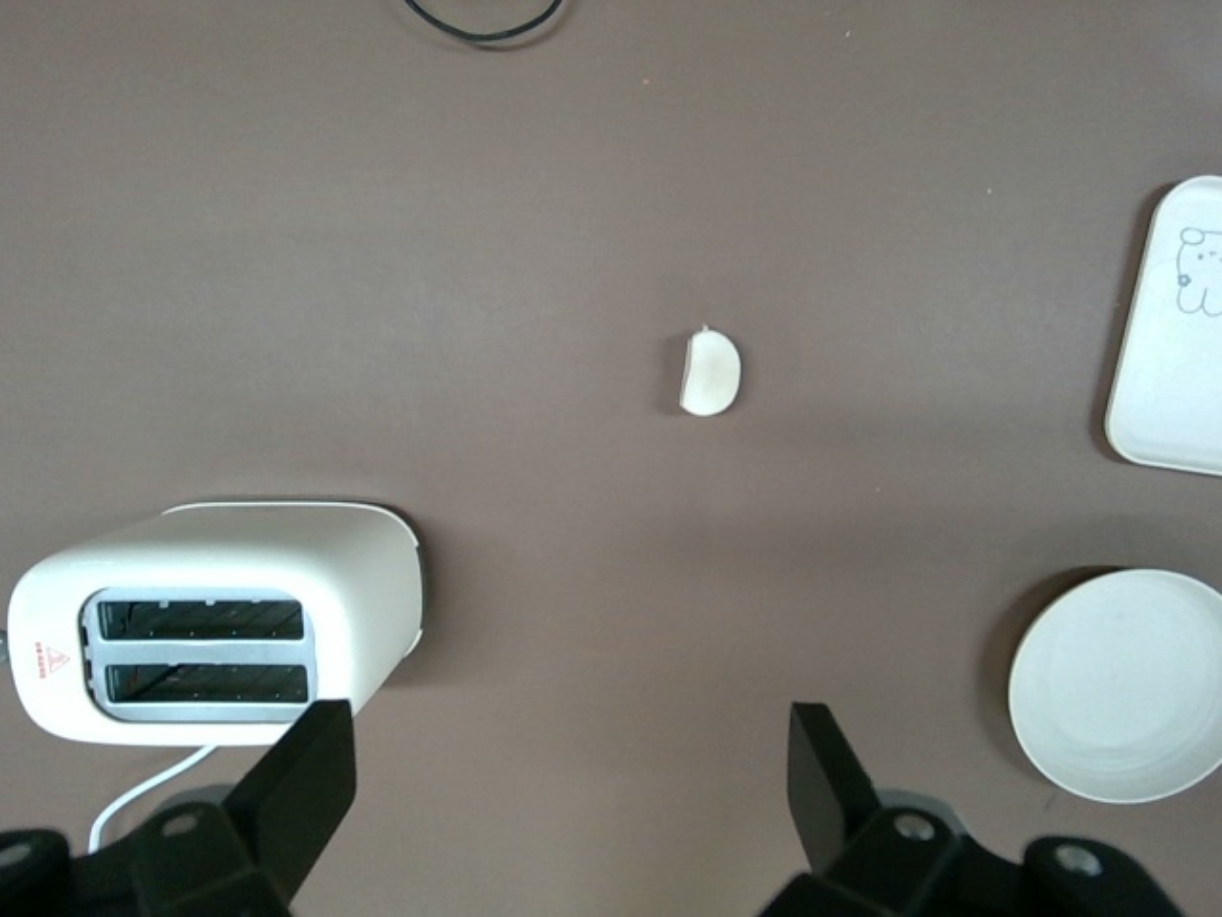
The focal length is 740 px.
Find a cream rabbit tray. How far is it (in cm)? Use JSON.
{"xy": [1175, 325], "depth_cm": 57.7}
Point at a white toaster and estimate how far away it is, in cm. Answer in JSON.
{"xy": [210, 619], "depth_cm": 49.0}
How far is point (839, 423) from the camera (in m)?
0.593
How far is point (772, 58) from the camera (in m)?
0.558
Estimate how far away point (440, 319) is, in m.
0.585
